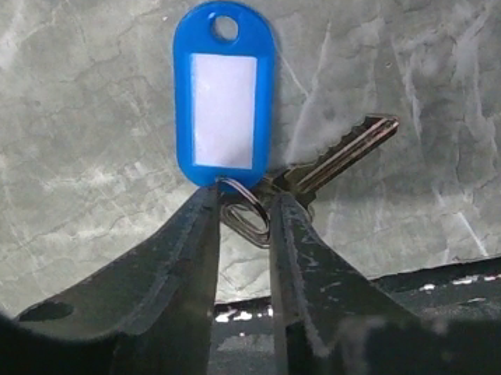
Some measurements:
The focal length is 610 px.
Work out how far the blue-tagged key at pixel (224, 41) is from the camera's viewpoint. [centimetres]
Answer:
The camera is 13 centimetres from the blue-tagged key at pixel (224, 41).
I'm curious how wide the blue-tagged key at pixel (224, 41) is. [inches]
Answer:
Around 1 inch, I'd say.
